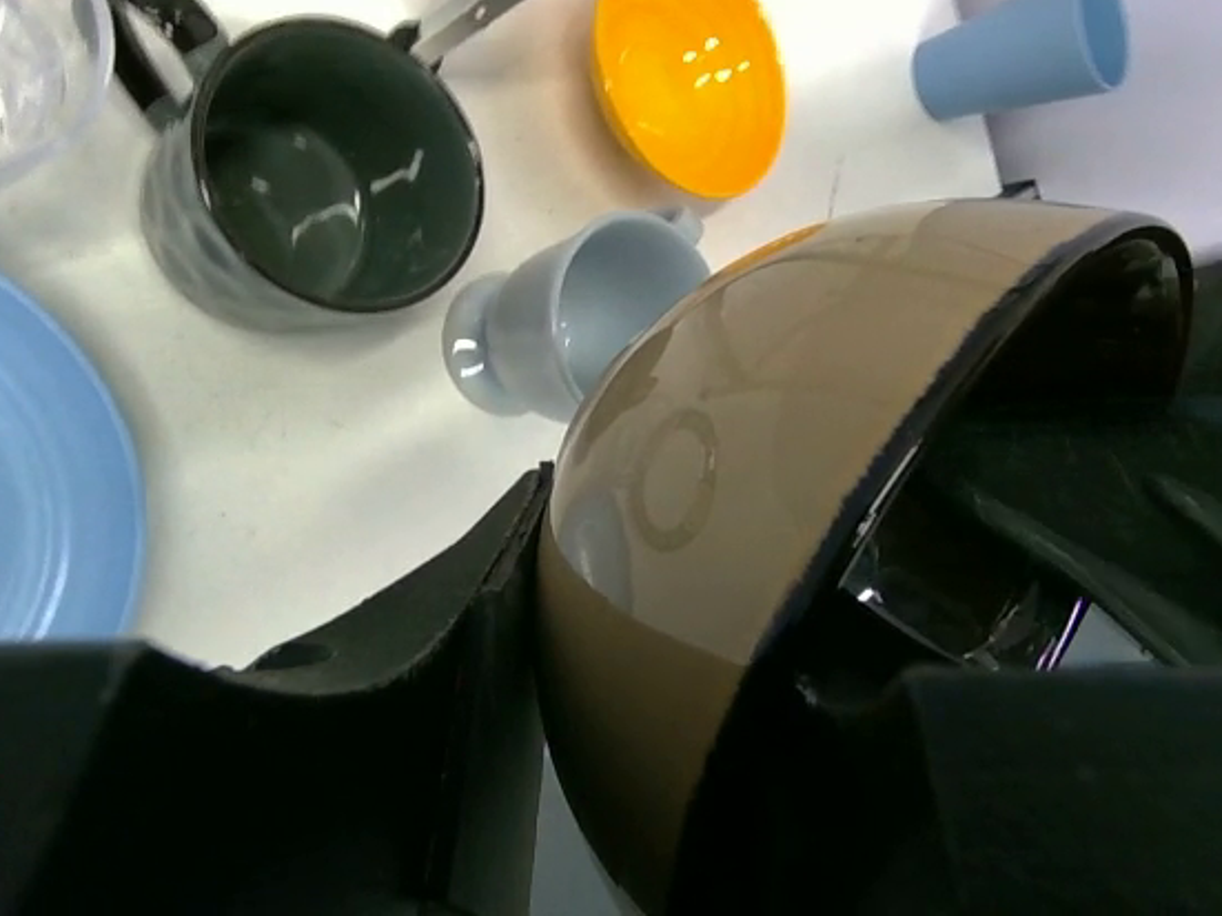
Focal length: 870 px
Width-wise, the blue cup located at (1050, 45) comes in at 0.074 m.
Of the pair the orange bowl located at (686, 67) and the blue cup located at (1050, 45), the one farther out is the blue cup.
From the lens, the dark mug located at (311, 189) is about 0.331 m away.
